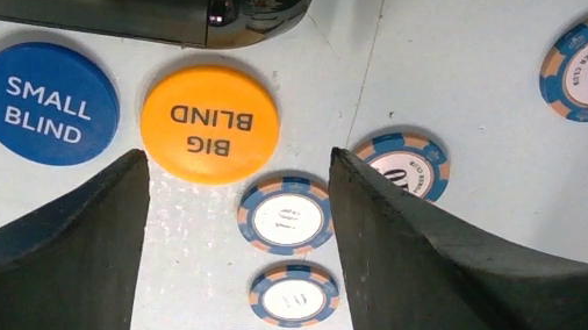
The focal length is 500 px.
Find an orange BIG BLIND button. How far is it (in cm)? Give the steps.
Position in the image: (209, 122)
Edge pixels: (141, 125), (278, 125)
Size in pixels = 278 − 141 = 137 px
Physical size ≈ 4.8 cm
Depth = focal length × physical size / size in pixels = 500 × 4.8 / 137 = 17.5 cm
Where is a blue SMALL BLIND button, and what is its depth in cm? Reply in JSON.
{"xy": [45, 93], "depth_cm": 17.0}
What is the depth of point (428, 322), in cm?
7.1
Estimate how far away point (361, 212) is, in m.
0.108
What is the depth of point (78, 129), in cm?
17.7
